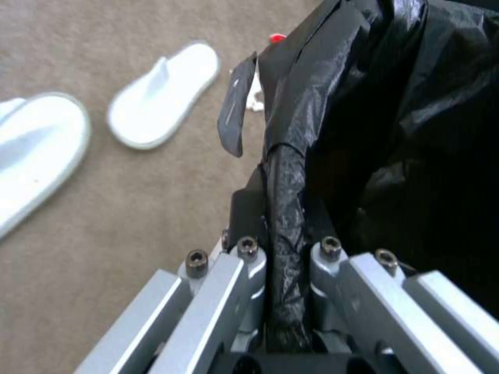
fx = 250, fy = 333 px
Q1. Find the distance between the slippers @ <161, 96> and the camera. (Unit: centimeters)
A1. 45.8 cm

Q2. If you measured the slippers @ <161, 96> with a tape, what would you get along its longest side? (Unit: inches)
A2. 10.3 in

